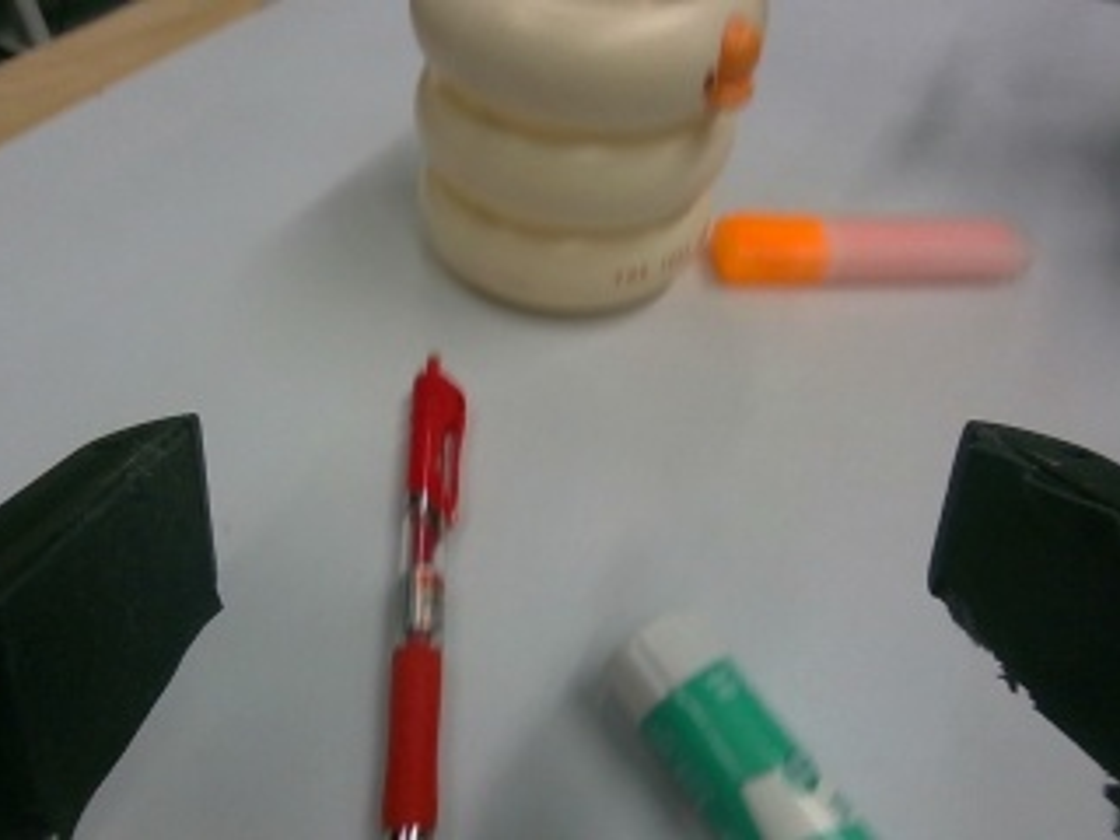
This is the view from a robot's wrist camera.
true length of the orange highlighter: 118 millimetres.
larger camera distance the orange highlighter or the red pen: The orange highlighter.
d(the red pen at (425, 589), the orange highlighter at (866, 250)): 199 millimetres.
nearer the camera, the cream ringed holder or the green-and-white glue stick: The green-and-white glue stick.
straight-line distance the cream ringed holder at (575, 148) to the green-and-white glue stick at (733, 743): 153 millimetres.
